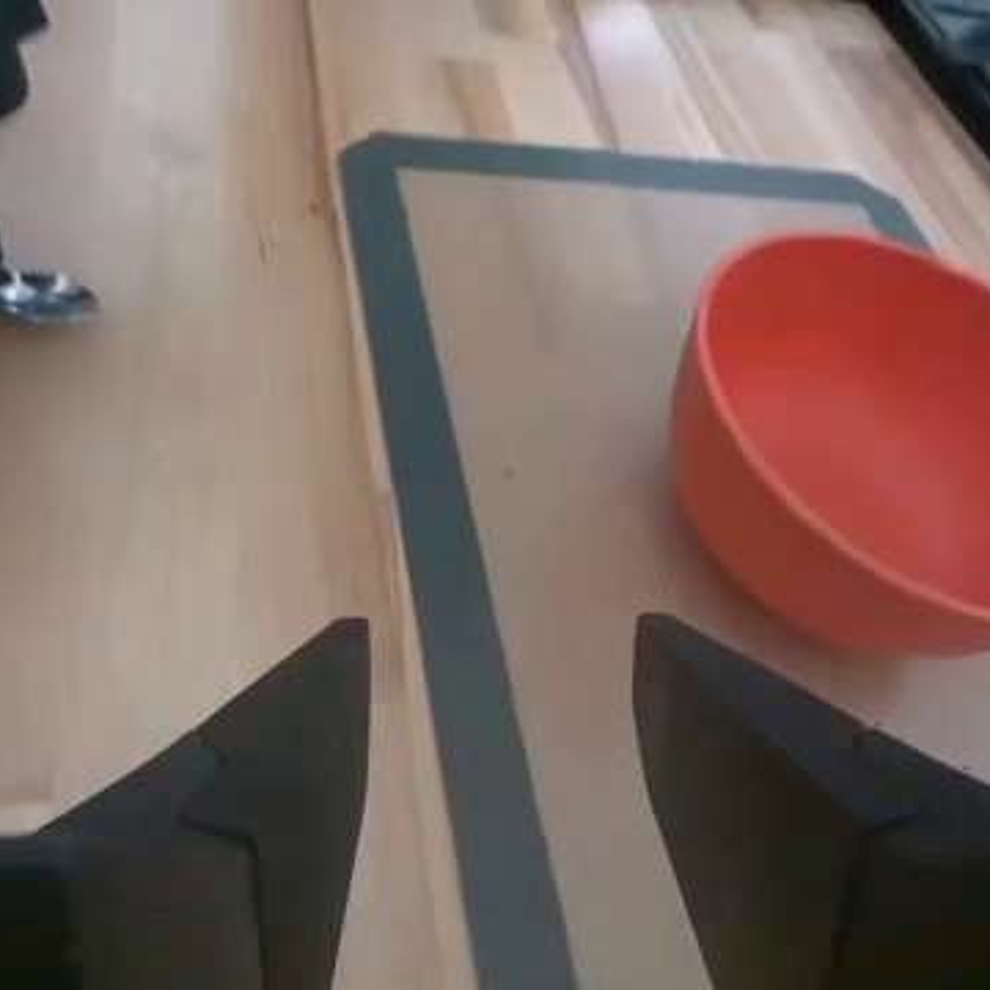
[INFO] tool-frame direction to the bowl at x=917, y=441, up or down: down
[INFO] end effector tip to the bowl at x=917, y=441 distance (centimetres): 28
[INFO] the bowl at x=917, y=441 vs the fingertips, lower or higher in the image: higher
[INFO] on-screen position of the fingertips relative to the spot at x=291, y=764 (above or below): above
